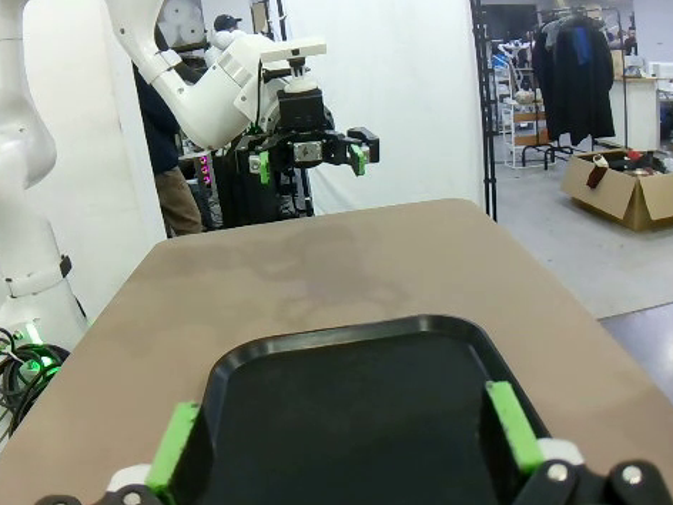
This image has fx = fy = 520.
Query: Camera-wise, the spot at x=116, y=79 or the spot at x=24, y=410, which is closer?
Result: the spot at x=24, y=410
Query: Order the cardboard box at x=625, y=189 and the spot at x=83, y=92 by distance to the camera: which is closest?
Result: the spot at x=83, y=92
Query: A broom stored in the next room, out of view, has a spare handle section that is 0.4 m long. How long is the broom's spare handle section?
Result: The broom's spare handle section is 0.4 m long.
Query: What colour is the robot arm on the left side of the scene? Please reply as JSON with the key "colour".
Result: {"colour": "white"}
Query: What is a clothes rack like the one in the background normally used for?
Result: It is used for hanging up clothes such as jackets and coats.
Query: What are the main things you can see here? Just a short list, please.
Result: Tray, table, robot arm, grippers, open box, hanging clothes
